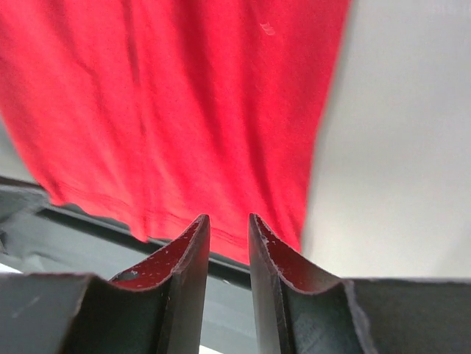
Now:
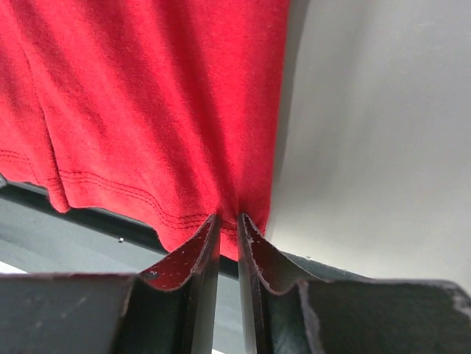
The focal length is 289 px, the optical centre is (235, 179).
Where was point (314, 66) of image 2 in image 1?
[329, 159]
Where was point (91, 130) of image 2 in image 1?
[178, 186]
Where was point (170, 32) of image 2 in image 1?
[247, 137]
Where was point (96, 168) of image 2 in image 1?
[173, 210]
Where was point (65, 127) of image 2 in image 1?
[157, 183]
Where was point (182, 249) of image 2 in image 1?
on the gripper
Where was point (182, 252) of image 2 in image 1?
on the gripper
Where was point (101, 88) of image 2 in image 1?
[193, 162]
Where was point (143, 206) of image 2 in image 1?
hidden
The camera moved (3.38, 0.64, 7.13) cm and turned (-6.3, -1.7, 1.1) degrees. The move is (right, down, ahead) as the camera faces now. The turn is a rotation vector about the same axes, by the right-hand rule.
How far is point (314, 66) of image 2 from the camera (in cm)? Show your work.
Same point in image 1: (329, 159)
Lens distortion: small
Without the rotation = (329, 159) rotated by (6.3, 1.7, -1.1) degrees = (339, 124)
Shift in y = 124 - 66 = 58 px
Pixels from centre = 124 - 179 = -55 px
Depth = (focal length * move down - pixels from centre * move ahead) / shift = (289 * 0.64 - (-55) * 7.13) / 58 = (184.96 - (-392.15)) / 58 = 577.11 / 58 = 10.0 cm
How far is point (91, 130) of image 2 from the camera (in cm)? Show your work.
Same point in image 1: (178, 186)
Lens distortion: small
Without the rotation = (178, 186) rotated by (6.3, 1.7, -1.1) degrees = (187, 155)
Shift in x = 187 - 91 = 96 px
Pixels from centre = 187 - 235 = -48 px
Depth = (focal length * move right - pixels from centre * move ahead) / shift = (289 * 3.38 - (-48) * 7.13) / 96 = (976.82 - (-342.24)) / 96 = 1319.06 / 96 = 13.7 cm
